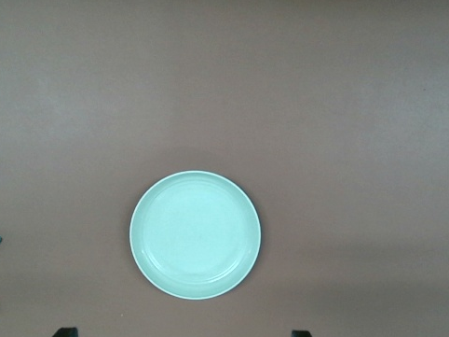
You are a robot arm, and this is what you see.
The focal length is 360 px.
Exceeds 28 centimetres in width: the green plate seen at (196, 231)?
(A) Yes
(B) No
(B)

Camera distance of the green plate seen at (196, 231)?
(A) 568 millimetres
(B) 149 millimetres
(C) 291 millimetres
(A)

